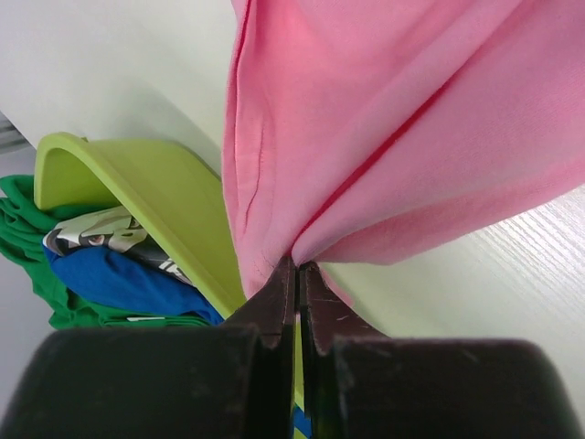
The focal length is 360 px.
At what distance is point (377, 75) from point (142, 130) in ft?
0.677

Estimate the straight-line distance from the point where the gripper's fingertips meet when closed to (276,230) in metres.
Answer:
0.019

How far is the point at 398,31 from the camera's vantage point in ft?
0.498

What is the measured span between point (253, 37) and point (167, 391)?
18.6cm

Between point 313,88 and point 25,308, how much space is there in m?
0.410

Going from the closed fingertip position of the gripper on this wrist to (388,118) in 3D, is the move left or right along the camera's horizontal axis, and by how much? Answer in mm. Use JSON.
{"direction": "right", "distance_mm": 39}

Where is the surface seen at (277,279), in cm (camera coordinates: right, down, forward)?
(-0.6, 1.9, 11.4)

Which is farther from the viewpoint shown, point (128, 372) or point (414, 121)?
point (414, 121)

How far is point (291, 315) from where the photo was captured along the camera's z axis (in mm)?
86

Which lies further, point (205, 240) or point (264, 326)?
point (205, 240)

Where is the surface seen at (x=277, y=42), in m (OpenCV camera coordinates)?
(-0.010, -0.091, 0.182)

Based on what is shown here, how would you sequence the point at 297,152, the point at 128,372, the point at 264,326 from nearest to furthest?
the point at 128,372 → the point at 264,326 → the point at 297,152

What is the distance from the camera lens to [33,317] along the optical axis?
389mm

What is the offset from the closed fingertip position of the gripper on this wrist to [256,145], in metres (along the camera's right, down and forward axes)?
(-0.023, -0.059, 0.044)

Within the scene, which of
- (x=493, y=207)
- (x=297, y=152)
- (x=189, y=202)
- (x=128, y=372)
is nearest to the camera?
(x=128, y=372)

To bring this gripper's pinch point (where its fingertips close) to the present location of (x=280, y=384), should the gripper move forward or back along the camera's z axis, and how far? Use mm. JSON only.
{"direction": "back", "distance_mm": 95}

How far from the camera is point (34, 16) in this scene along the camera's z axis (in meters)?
0.309

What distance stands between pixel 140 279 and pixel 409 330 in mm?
184

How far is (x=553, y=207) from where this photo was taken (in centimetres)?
14.5

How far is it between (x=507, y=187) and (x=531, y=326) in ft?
0.249

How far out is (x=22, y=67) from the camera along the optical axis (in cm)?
36.5

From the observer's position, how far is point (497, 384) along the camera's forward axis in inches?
1.20

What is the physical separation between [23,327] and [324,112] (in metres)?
0.406

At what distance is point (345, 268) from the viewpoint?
226 mm

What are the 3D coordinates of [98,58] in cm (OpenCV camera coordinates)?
(-15.9, -12.9, 28.2)

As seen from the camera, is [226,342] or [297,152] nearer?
[226,342]

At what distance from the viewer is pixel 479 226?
157 millimetres
